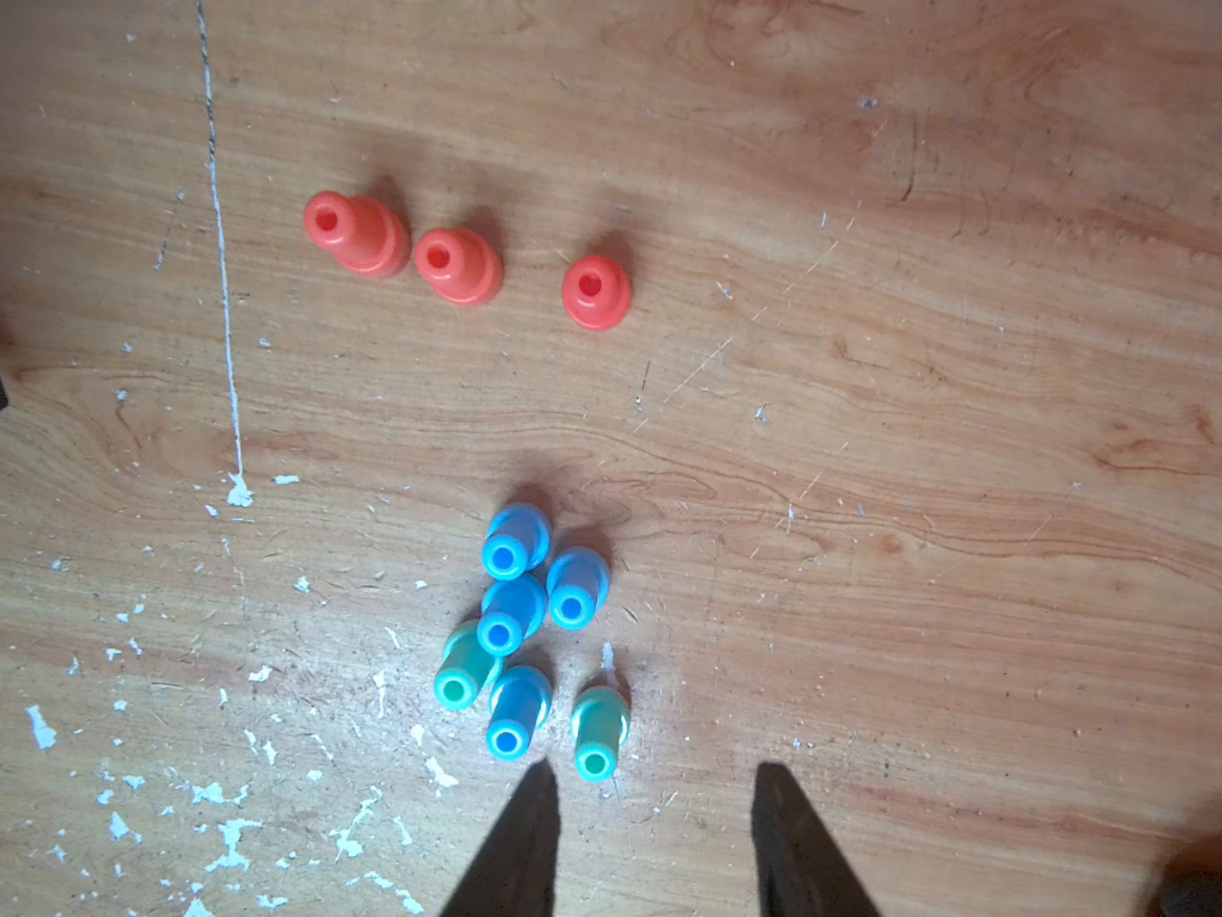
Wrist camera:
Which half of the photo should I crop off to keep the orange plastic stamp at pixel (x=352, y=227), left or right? right
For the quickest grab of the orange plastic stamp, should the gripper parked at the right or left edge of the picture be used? left
